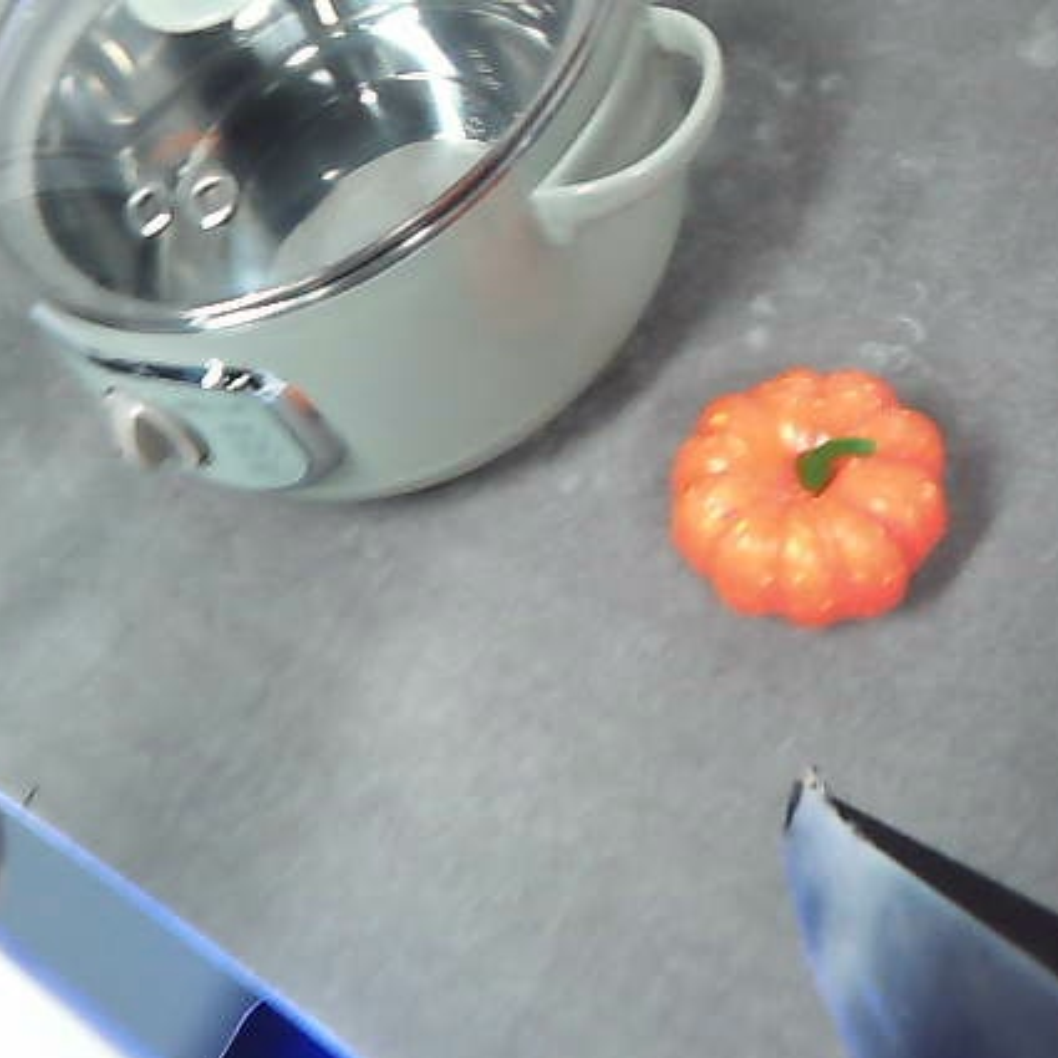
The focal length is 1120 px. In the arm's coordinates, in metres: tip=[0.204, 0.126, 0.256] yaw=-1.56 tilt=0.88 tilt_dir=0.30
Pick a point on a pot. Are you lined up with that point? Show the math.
Pot: at (237, 212)
Going straight down, the gripper lands at: (649, 1024)
Error right in the picture ≈ -0.142 m
Error up in the picture ≈ 0.332 m
Picture right, in the arm's axes = (cos(yaw), sin(yaw)) = (cos(-1.56), sin(-1.56)) = (0.011, -1.000)
Picture up, in the arm's axes = (-sin(yaw), cos(yaw)) = (1.000, 0.011)
Move = error right · picture right + error up · picture up = -0.142 · (0.011, -1.000) + 0.332 · (1.000, 0.011) = (0.330, 0.146) m
Goal = tip + move = (0.204, 0.126) + (0.330, 0.146) = (0.534, 0.272) m
Distance to move = √(0.330² + 0.146²) = 0.361 m
Lined up (within 0.02 m)? 0.361 ≥ 0.02, so no
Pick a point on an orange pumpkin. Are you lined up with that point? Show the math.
Orange pumpkin: at (807, 479)
Going straight down, the gripper lands at: (649, 1024)
Error right in the picture ≈ 0.067 m
Error up in the picture ≈ 0.144 m
Picture right, in the arm's axes = (cos(yaw), sin(yaw)) = (cos(-1.56), sin(-1.56)) = (0.011, -1.000)
Picture up, in the arm's axes = (-sin(yaw), cos(yaw)) = (1.000, 0.011)
Move = error right · picture right + error up · picture up = 0.067 · (0.011, -1.000) + 0.144 · (1.000, 0.011) = (0.145, -0.065) m
Goal = tip + move = (0.204, 0.126) + (0.145, -0.065) = (0.349, 0.061) m
Distance to move = √(0.145² + (-0.065)²) = 0.159 m
Lined up (within 0.02 m)? 0.159 ≥ 0.02, so no
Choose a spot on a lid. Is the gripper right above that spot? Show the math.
Lid: at (192, 163)
Going straight down, the gripper lands at: (649, 1024)
Error right in the picture ≈ -0.155 m
Error up in the picture ≈ 0.345 m
Picture right, in the arm's axes = (cos(yaw), sin(yaw)) = (cos(-1.56), sin(-1.56)) = (0.011, -1.000)
Picture up, in the arm's axes = (-sin(yaw), cos(yaw)) = (1.000, 0.011)
Move = error right · picture right + error up · picture up = -0.155 · (0.011, -1.000) + 0.345 · (1.000, 0.011) = (0.343, 0.159) m
Goal = tip + move = (0.204, 0.126) + (0.343, 0.159) = (0.547, 0.285) m
Distance to move = √(0.343² + 0.159²) = 0.378 m
Lined up (within 0.02 m)? 0.378 ≥ 0.02, so no
